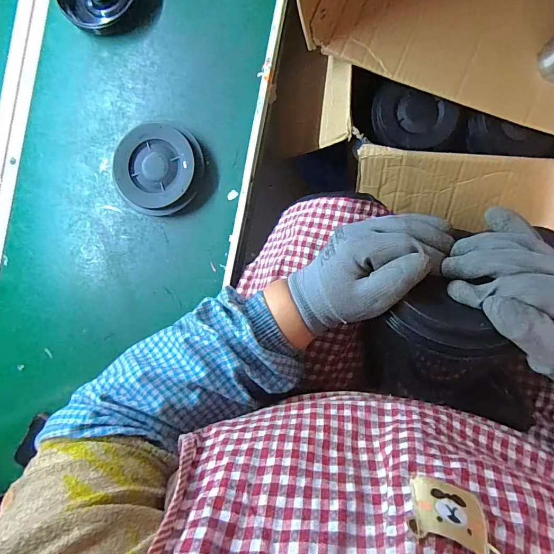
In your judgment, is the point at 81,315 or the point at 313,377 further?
the point at 81,315

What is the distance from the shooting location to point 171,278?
0.52 meters

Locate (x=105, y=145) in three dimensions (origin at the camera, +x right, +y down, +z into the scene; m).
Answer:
(-0.236, -0.182, 0.517)

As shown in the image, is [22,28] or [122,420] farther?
[22,28]

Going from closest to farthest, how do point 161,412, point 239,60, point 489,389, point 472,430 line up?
point 472,430
point 161,412
point 489,389
point 239,60

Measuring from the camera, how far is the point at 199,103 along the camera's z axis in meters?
0.50

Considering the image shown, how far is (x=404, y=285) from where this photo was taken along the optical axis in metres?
0.27

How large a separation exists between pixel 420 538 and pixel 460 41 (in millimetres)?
548

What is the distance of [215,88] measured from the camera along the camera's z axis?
0.49 m

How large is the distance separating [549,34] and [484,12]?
8.5 cm

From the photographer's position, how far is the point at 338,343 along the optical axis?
0.36 metres

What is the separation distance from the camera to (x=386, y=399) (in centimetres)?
31.4

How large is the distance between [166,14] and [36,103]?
0.22 metres

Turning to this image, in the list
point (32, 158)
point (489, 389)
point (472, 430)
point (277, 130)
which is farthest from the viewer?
point (277, 130)

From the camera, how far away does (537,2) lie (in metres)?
0.45

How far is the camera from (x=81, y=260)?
52.6 centimetres

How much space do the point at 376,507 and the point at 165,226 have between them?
41.5 centimetres

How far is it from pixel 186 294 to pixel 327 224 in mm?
237

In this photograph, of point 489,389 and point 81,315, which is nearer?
point 489,389

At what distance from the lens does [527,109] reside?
0.45 m

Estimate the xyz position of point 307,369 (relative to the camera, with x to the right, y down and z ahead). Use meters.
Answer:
(0.030, 0.089, 0.368)

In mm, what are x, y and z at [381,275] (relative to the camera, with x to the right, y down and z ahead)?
(79, -2, 277)

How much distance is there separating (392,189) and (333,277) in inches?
11.44
